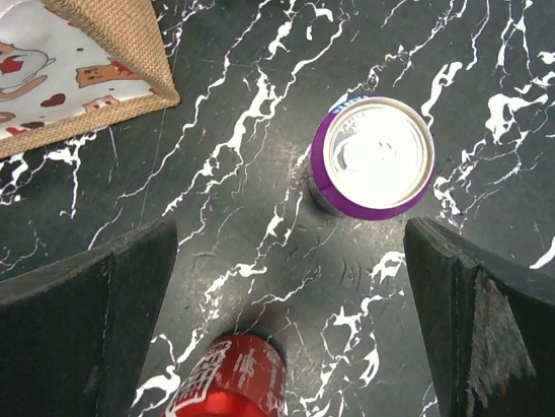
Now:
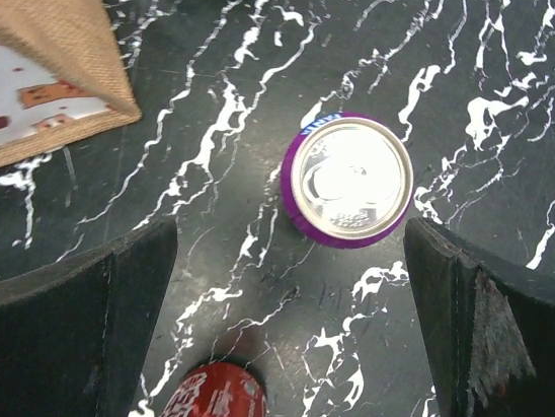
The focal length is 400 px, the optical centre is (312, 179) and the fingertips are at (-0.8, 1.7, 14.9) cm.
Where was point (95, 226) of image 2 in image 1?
[134, 201]
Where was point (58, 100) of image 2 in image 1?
[108, 82]
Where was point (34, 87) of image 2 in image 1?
[90, 67]
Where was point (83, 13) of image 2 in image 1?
[133, 4]
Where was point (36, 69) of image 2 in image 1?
[96, 49]
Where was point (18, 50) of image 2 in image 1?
[83, 30]
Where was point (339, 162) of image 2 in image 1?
[367, 139]
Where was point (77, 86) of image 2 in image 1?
[128, 68]
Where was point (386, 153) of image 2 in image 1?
[410, 132]
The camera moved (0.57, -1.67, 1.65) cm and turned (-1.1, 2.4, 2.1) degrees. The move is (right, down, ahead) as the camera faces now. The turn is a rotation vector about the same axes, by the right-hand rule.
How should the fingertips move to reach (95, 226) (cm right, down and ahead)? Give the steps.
In image 1: (134, 201)
Lens distortion: small
Without the rotation = (134, 201) rotated by (1.1, -2.4, -2.1) degrees = (115, 201)
Shift in y = 201 - 226 = -25 px
Pixels from centre = 201 - 179 = 22 px
Depth = (focal length * move down - pixels from centre * move ahead) / shift = (400 * (-1.67) - 22 * 1.65) / (-25) = (-668 - 36.3) / (-25) = -704.3 / (-25) = 28.2 cm
Right of the camera: about -15.5 cm
Down from the camera: about 3.4 cm
Offset = (right, down, depth) - fingertips = (-15.5, 3.4, 28.2) - (-0.8, 1.7, 14.9) = (-14.7, 1.7, 13.3) cm
If I closed now, would that point be between the fingertips? no
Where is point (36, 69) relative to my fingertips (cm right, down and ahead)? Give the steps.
In image 1: (96, 49)
Lens distortion: small
Without the rotation = (96, 49) rotated by (1.1, -2.4, -2.1) degrees = (67, 46)
Shift in x = 67 - 36 = 31 px
Pixels from centre = 67 - 312 = -245 px
Depth = (focal length * move right - pixels from centre * move ahead) / shift = (400 * 0.57 - (-245) * 1.65) / 31 = (228 - (-404.25)) / 31 = 632.25 / 31 = 20.4 cm
Right of the camera: about -14.3 cm
Down from the camera: about -5.7 cm
Offset = (right, down, depth) - fingertips = (-14.3, -5.7, 20.4) - (-0.8, 1.7, 14.9) = (-13.5, -7.4, 5.5) cm
If I closed now, would that point be between the fingertips? no
